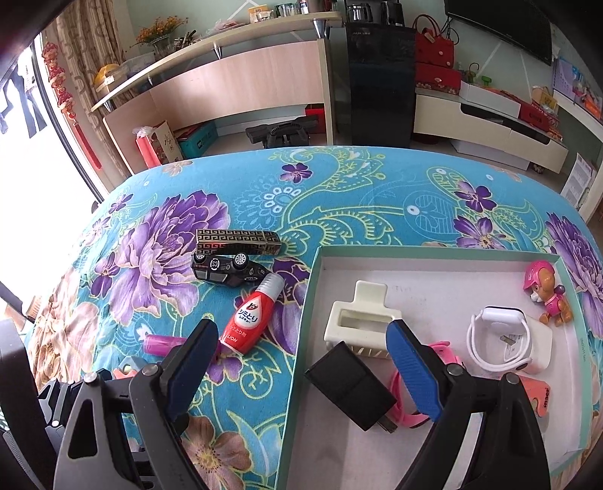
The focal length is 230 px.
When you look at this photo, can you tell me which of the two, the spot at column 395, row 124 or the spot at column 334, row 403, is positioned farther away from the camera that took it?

the spot at column 395, row 124

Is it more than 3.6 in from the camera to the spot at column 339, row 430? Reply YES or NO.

YES

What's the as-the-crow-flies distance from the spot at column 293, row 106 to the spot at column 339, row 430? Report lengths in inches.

roughly 61.8 in

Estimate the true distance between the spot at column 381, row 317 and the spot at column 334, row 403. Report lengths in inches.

roughly 2.7 in

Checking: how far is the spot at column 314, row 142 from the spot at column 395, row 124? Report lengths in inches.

roughly 17.8 in

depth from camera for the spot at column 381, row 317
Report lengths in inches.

roughly 5.9 in

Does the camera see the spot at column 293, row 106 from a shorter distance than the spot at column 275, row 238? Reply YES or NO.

NO

